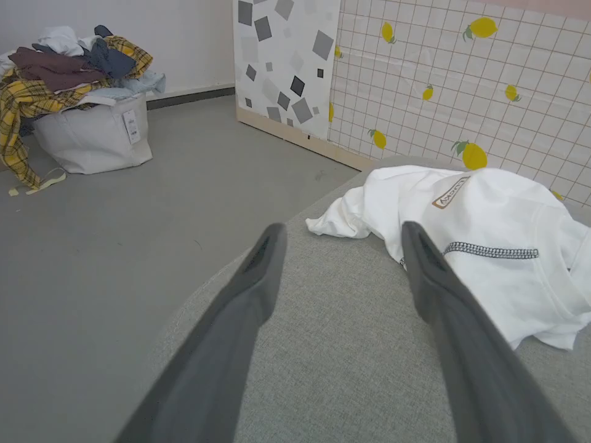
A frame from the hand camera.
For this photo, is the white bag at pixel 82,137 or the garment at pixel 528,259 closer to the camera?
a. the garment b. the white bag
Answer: a.
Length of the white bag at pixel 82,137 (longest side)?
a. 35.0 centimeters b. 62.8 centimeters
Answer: a.
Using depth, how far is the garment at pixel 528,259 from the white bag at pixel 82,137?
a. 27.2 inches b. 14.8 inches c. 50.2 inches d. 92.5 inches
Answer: c.
